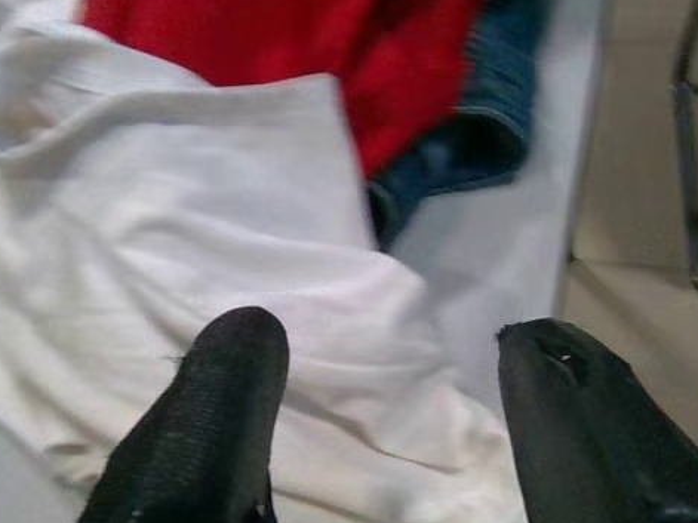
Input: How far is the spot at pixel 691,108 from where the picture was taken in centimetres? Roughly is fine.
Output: 113cm.
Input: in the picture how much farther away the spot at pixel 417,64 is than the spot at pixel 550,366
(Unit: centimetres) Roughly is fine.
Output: 16cm.
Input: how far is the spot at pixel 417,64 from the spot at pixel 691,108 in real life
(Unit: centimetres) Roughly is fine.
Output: 109cm.
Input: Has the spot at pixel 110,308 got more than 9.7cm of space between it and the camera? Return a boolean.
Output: True
